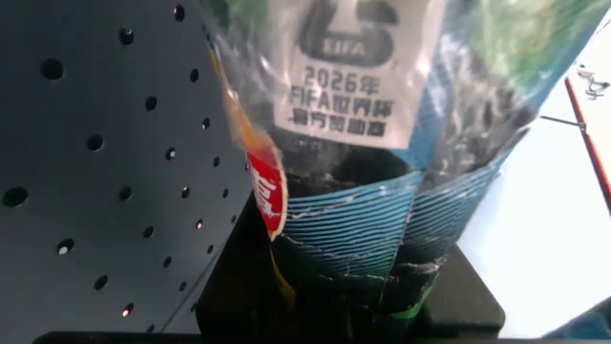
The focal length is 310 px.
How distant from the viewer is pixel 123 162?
10.4cm

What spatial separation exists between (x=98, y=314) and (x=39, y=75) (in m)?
0.083

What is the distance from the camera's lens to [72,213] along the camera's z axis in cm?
9.2

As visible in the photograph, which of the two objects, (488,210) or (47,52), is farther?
(488,210)

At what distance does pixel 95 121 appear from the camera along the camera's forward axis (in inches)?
3.57

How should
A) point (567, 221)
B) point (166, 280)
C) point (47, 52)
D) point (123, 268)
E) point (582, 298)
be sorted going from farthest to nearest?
point (567, 221)
point (582, 298)
point (166, 280)
point (123, 268)
point (47, 52)

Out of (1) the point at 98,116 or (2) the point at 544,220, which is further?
(2) the point at 544,220

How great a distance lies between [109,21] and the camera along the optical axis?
86 millimetres

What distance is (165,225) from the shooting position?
0.434 ft

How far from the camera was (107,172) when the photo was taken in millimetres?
99

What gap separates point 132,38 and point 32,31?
0.026 meters

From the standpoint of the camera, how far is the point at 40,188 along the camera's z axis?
82 mm

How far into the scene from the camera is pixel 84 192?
0.094 meters

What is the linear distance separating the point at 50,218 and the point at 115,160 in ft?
0.080

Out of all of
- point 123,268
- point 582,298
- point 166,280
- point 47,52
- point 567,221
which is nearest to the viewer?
point 47,52

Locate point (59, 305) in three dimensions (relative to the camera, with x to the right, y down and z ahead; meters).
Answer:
(-0.076, 0.040, 0.097)

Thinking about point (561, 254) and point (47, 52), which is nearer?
point (47, 52)

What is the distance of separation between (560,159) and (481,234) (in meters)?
0.184

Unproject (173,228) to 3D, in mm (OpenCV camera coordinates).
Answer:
(-58, 23, 137)

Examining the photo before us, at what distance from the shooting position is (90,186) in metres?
0.095

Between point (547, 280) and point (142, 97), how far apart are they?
30.9 centimetres

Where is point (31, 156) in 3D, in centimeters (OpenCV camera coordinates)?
(-6.9, -0.5, 7.8)
